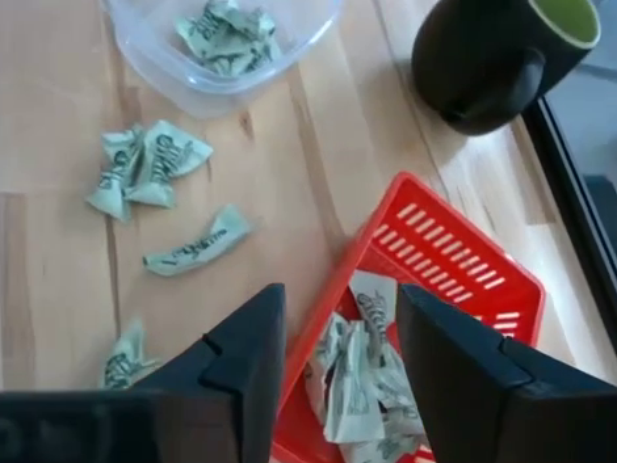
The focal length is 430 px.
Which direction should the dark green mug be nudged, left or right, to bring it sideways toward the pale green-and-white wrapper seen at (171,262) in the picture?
left
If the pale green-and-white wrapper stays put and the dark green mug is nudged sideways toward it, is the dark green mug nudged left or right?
left
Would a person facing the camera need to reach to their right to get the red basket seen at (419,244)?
no
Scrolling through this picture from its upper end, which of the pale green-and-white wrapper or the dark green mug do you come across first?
the dark green mug
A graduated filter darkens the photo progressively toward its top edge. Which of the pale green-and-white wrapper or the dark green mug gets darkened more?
the dark green mug
